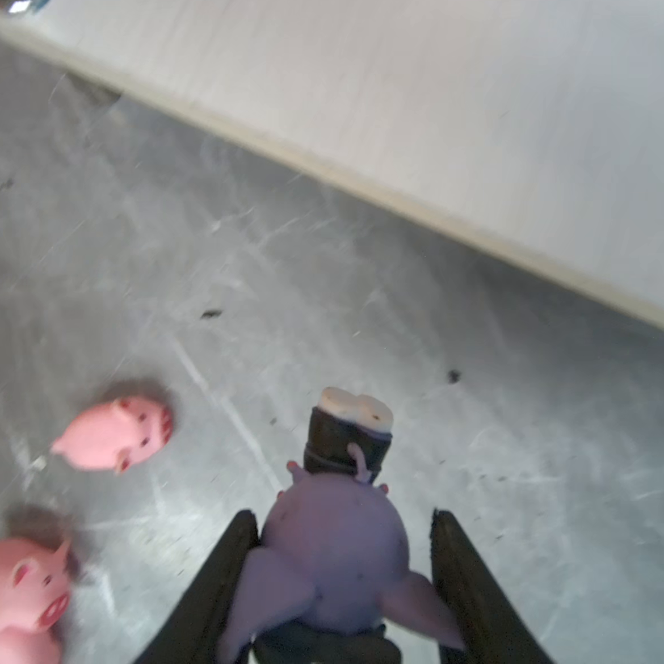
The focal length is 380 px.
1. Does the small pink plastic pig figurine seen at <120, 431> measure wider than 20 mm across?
Yep.
